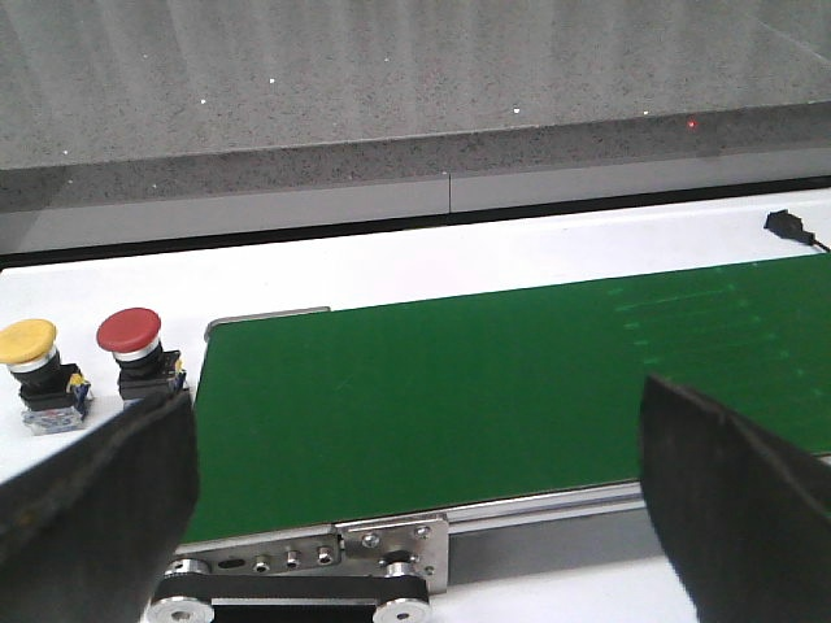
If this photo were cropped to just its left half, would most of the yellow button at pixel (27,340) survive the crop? yes
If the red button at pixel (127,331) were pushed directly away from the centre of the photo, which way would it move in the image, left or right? left
